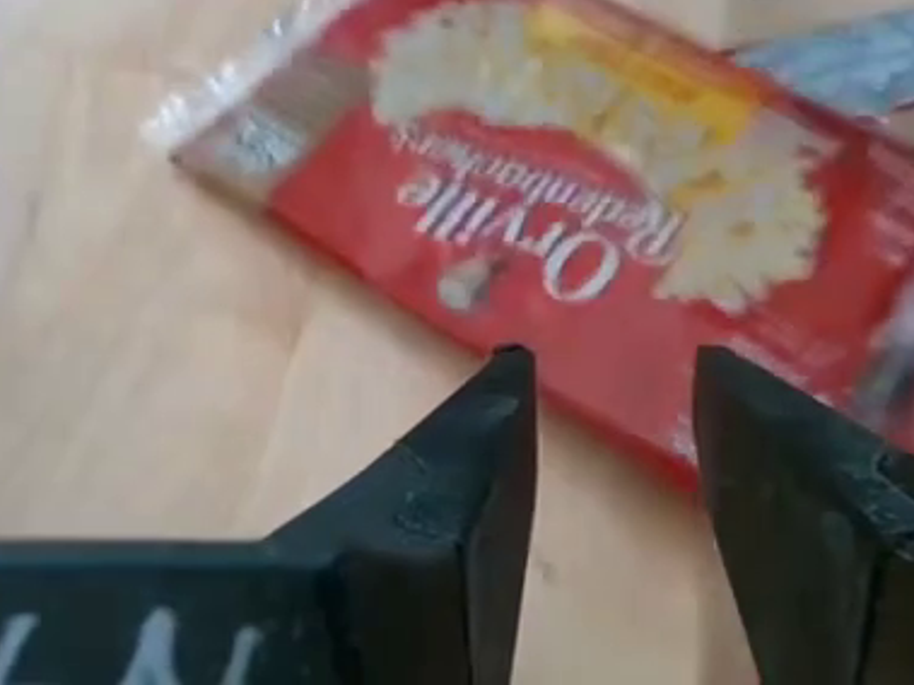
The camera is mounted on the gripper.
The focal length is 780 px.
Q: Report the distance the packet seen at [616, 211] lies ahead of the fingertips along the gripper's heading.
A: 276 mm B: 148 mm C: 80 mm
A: C: 80 mm
